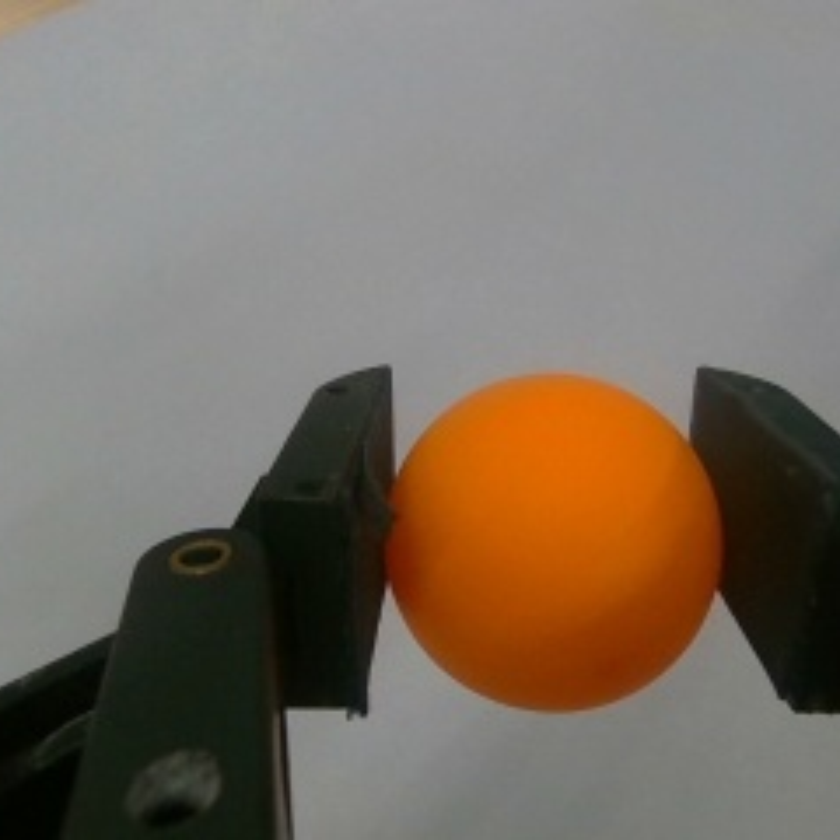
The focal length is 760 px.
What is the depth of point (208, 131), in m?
0.28
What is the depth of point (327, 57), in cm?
30.6
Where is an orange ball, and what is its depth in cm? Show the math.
Pixel: (554, 540)
Opposite edges: (390, 542), (719, 542)
Size in the image = 719 - 390 = 329 px
True size ≈ 4.0 cm
Distance = focal length × true size / size in the image = 760 × 4.0 / 329 = 9.2 cm
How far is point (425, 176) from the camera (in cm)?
28.2
